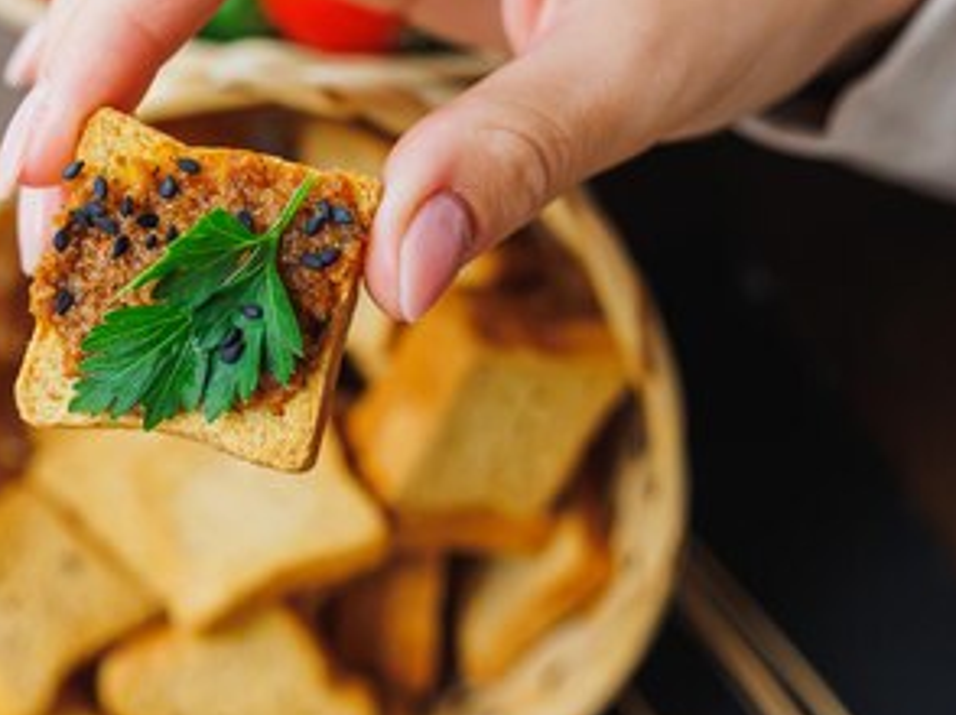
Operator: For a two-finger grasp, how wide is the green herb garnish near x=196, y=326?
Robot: 0.023m
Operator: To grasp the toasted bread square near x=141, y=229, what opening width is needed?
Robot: 0.041m
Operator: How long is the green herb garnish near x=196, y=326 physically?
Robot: 0.046m
